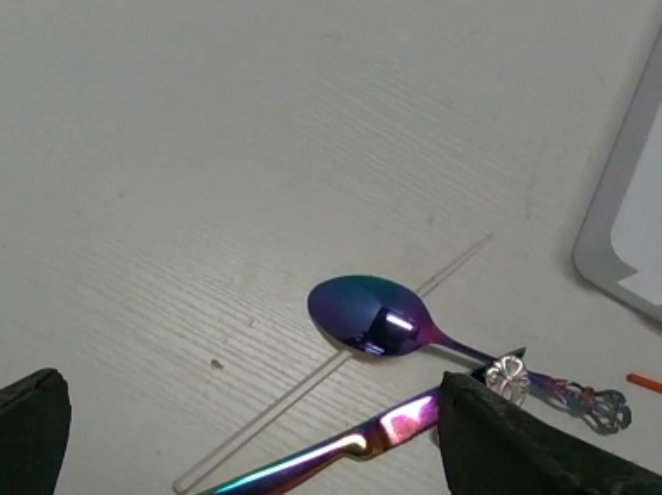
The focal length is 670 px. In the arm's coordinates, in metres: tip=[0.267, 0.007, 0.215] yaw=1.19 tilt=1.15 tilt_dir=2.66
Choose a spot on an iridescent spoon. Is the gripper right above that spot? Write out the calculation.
Iridescent spoon: at (373, 313)
Where the gripper would land: (179, 440)
Gap right in the image: about 0.100 m
Gap up in the image: about 0.069 m
Image right, in the arm's axes = (cos(yaw), sin(yaw)) = (cos(1.19), sin(1.19)) = (0.372, 0.928)
Image up, in the arm's axes = (-sin(yaw), cos(yaw)) = (-0.928, 0.372)
Move = gap right * image right + gap up * image up = 0.100 * (0.372, 0.928) + 0.069 * (-0.928, 0.372) = (-0.027, 0.118) m
Goal = tip + move = (0.267, 0.007) + (-0.027, 0.118) = (0.240, 0.125) m
Distance to move = sqrt((-0.027)^2 + 0.118^2) = 0.121 m
Lined up (within 0.02 m)? 0.121 >= 0.02, so no
